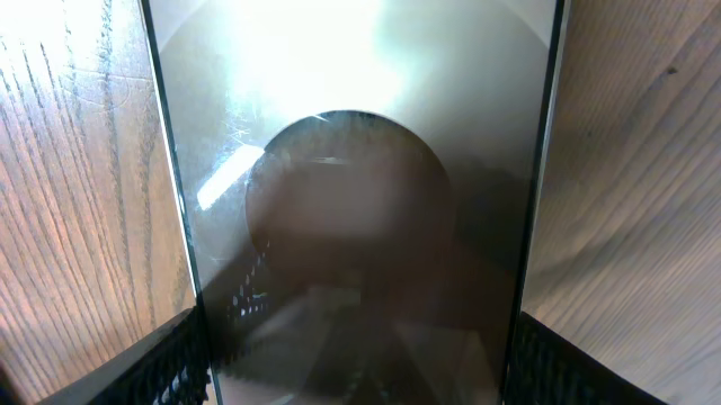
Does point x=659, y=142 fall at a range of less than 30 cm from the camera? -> yes
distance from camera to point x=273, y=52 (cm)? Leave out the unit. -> 7.2
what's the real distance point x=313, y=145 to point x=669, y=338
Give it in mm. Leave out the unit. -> 404
